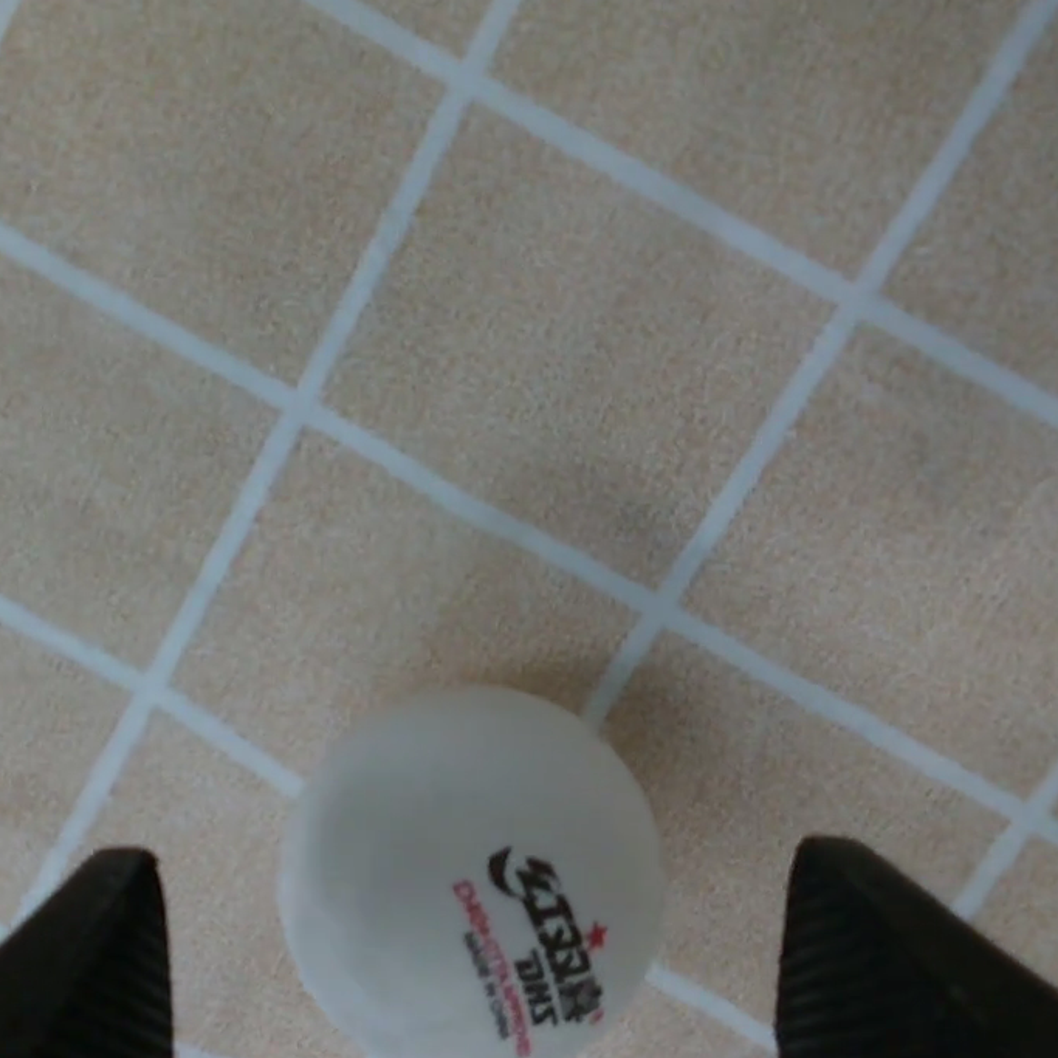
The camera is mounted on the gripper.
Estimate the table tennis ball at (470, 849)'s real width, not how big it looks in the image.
Something like 3.8 cm.
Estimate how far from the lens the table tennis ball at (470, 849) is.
Approximately 13.0 cm.
